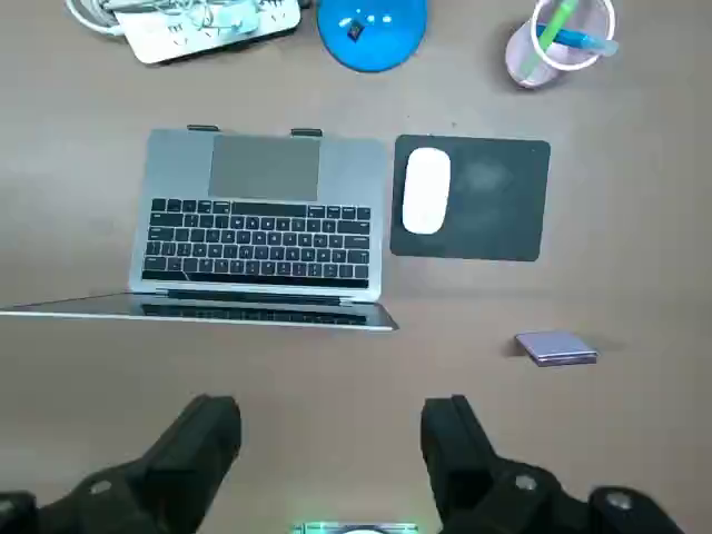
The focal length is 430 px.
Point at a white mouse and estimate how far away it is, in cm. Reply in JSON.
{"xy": [425, 189], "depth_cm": 56.2}
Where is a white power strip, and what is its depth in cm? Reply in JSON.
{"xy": [213, 29], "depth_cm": 51.7}
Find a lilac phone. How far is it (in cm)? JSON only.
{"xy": [556, 350], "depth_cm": 54.9}
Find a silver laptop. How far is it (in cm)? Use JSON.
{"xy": [263, 223], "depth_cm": 53.0}
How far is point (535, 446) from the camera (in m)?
0.65
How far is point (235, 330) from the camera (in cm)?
62.3
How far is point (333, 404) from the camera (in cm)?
64.1
